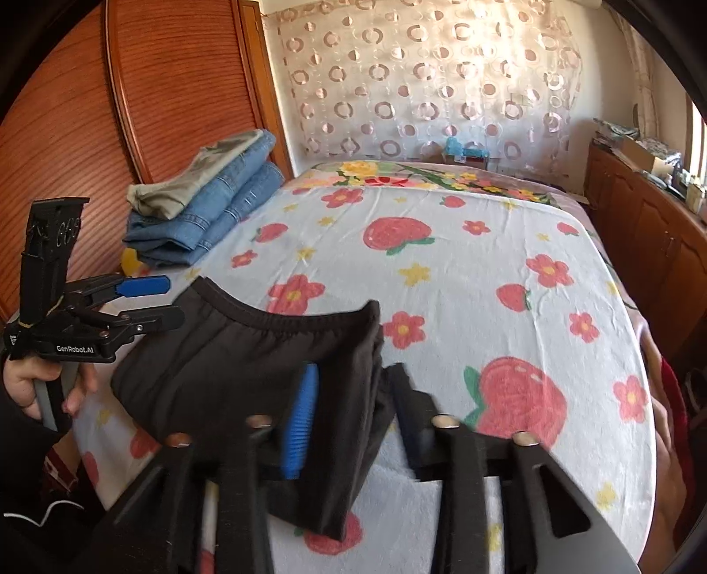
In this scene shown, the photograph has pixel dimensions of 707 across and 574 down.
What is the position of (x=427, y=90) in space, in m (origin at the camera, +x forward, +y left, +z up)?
(1.462, -0.557, 1.512)

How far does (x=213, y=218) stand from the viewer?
0.38 m

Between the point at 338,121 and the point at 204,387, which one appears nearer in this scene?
the point at 204,387

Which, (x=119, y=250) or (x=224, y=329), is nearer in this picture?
(x=224, y=329)

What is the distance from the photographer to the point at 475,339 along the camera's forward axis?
0.20m

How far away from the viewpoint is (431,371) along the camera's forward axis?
0.19 m

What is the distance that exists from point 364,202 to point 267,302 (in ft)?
0.72

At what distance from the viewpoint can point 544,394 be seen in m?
0.16

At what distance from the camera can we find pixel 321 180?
4.176 ft

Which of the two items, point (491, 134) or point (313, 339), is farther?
point (491, 134)

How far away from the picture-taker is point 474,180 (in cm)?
117.1

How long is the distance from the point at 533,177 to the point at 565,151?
0.35 m

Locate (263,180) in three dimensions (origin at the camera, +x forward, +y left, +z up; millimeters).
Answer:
(463, 148, 237)

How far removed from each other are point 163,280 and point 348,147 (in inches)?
84.39

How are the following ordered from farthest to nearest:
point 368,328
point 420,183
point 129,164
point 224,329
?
point 420,183
point 129,164
point 224,329
point 368,328

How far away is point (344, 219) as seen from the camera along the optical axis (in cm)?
36.9

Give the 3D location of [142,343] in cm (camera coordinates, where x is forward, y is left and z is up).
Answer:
(23.0, 20.1, -3.1)

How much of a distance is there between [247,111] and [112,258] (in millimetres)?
866

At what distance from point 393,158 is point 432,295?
2.04 metres

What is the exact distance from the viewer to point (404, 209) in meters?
0.36

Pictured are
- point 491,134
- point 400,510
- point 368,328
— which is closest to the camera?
point 400,510

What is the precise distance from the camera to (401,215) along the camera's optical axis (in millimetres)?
355

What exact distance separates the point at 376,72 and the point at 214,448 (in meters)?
2.23
